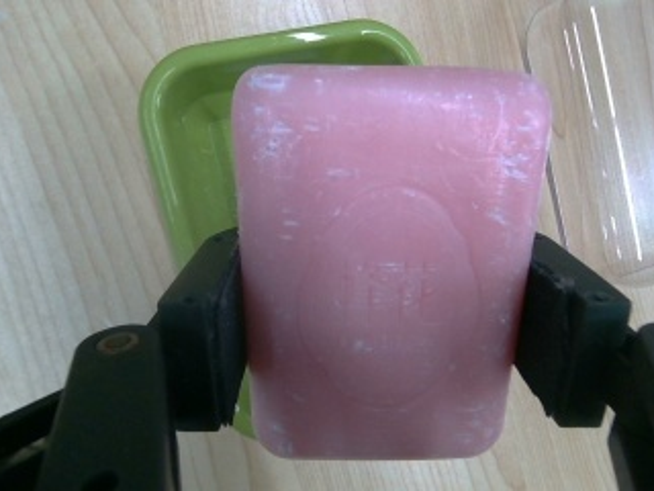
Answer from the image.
<question>in the picture how much farther away point (622, 189) is than point (497, 146)
I need it in mm. A rough figure will do.</question>
<answer>Relative to the camera, point (622, 189) is deeper than point (497, 146) by 133 millimetres.</answer>
<question>Report the depth value at the green soap dish seen at (203, 134). I need it in mm. A rough figure will do.</question>
<answer>From the lens, the green soap dish seen at (203, 134) is about 157 millimetres away.</answer>
<question>If you measured from the camera, how much farther would point (56, 46) be than point (440, 373), in mm? A rough figure will do.</question>
<answer>The range offset of point (56, 46) beyond point (440, 373) is 91 millimetres.</answer>
